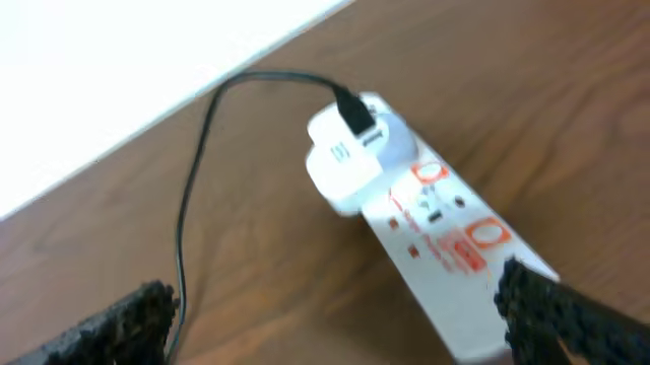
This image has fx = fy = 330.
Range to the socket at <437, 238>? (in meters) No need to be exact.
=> It's roughly 0.19 meters from the lens.
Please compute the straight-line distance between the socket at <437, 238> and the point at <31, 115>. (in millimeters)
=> roughly 482 millimeters
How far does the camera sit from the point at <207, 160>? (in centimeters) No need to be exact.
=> Estimated at 36 centimeters.
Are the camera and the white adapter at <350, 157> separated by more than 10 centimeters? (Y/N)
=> Y.
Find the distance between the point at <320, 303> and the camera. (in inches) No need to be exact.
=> About 9 inches.
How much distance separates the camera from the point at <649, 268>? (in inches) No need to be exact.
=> 7 inches.
